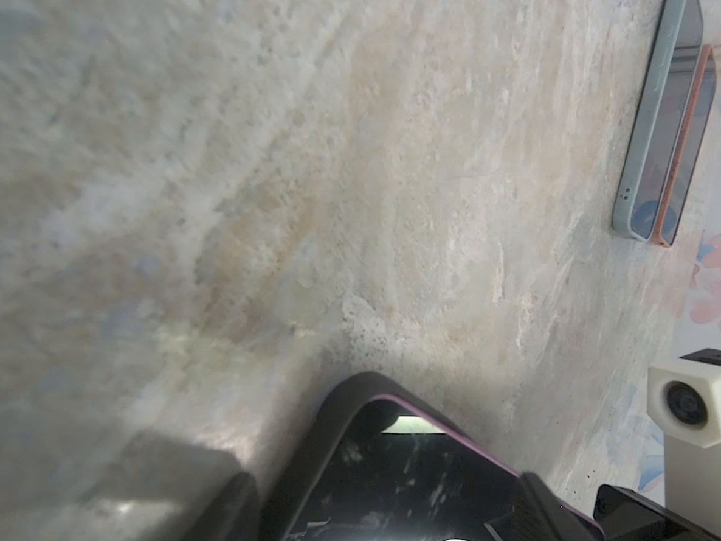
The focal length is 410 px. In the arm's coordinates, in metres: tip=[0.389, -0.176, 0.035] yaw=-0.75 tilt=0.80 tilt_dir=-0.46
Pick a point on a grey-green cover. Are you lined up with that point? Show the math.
Grey-green cover: at (657, 95)
Where the gripper would land, going straight down: (347, 467)
Offset right in the image ~ 0.250 m
Offset up in the image ~ 0.102 m
Image right, in the arm's axes = (cos(yaw), sin(yaw)) = (cos(-0.75), sin(-0.75)) = (0.732, -0.682)
Image up, in the arm's axes = (-sin(yaw), cos(yaw)) = (0.682, 0.732)
Move = offset right * image right + offset up * image up = 0.250 * (0.732, -0.682) + 0.102 * (0.682, 0.732) = (0.253, -0.096) m
Goal = tip + move = (0.389, -0.176) + (0.253, -0.096) = (0.642, -0.272) m
Length of the move = sqrt(0.253**2 + (-0.096)**2) = 0.271 m
Lined up (within 0.02 m)? 0.271 >= 0.02, so no
